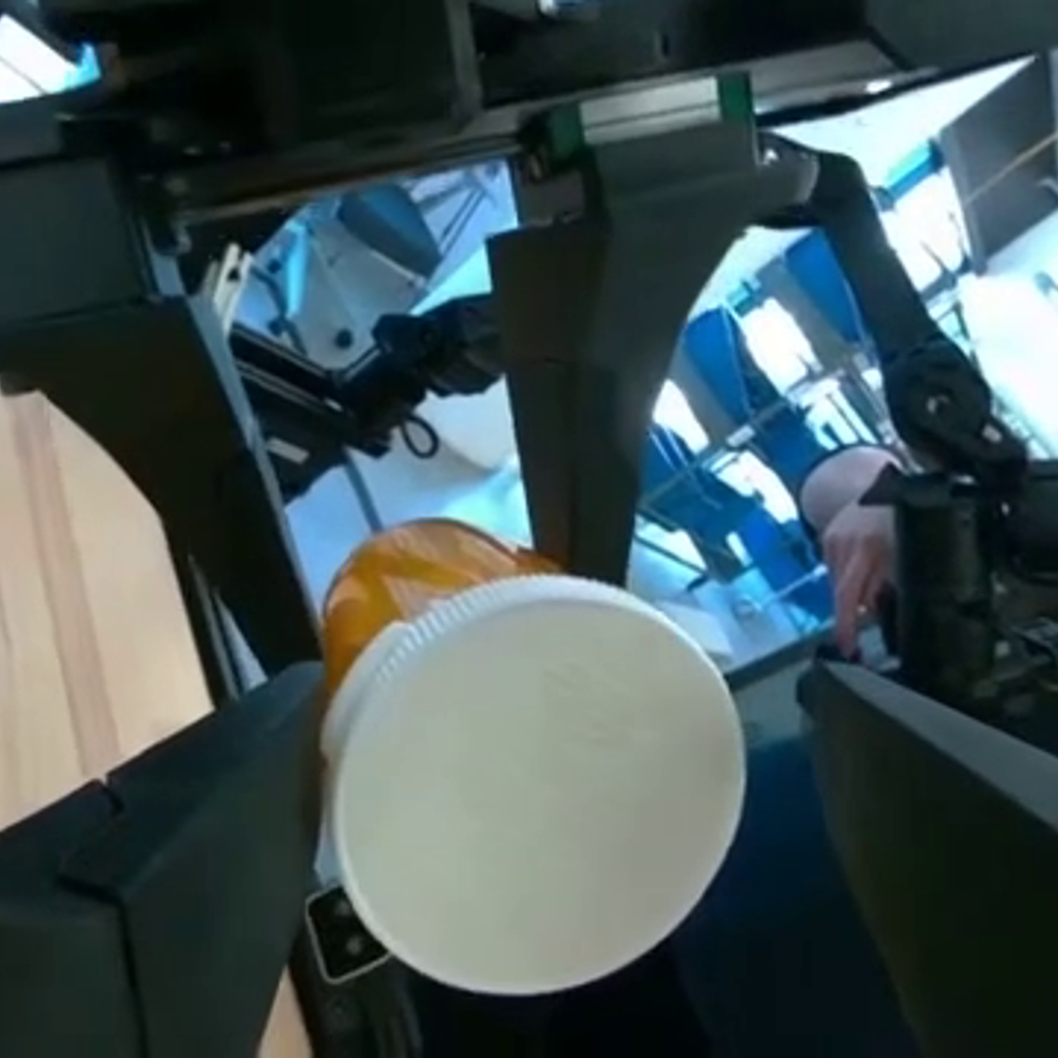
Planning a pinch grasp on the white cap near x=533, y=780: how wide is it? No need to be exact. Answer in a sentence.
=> Width-wise, the white cap near x=533, y=780 comes in at 0.04 m.
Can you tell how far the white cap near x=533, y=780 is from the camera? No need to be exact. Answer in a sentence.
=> The distance between the lens and the white cap near x=533, y=780 is 0.10 m.
